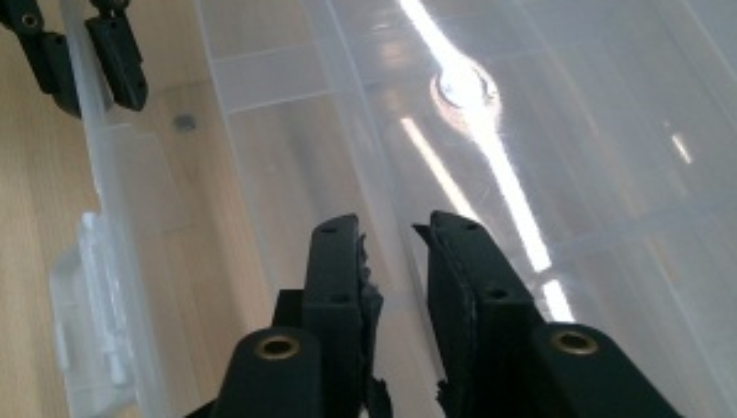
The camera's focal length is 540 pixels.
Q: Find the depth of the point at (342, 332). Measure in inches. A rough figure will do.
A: 3 in.
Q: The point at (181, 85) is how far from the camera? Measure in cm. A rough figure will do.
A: 33 cm.
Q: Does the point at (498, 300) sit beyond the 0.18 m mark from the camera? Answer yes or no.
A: No.
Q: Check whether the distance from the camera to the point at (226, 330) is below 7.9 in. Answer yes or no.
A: No.
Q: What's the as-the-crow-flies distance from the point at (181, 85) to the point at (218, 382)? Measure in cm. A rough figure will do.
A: 18 cm.
